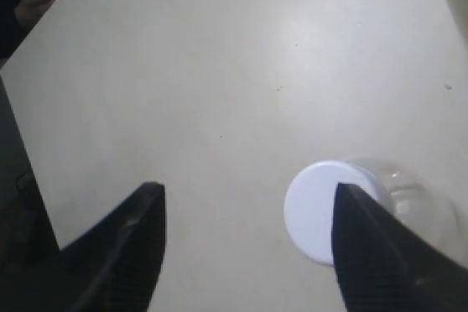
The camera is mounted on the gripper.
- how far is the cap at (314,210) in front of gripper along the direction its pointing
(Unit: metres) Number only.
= 0.029
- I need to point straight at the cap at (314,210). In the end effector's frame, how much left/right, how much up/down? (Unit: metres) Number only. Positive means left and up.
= (-0.024, -0.021)
